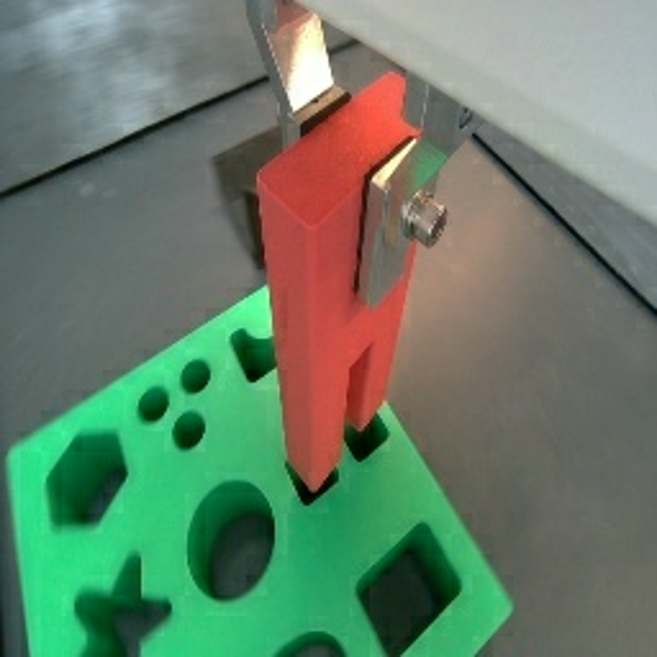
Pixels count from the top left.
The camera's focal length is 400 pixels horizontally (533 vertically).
the surface at (234, 44) or the surface at (470, 558) in front = The surface at (470, 558).
camera-nearest of the surface at (96, 119) and the surface at (121, 417) = The surface at (121, 417).
the surface at (486, 440) depth beyond the surface at (80, 612) = 85 millimetres.
the surface at (340, 491) distance from lens = 248 millimetres.
Distance (the surface at (486, 440), the surface at (470, 558)) = 100 millimetres.
Distance (the surface at (96, 119), the surface at (80, 612)) = 423 millimetres.
the surface at (340, 491) distance from the surface at (234, 44) = 473 millimetres.
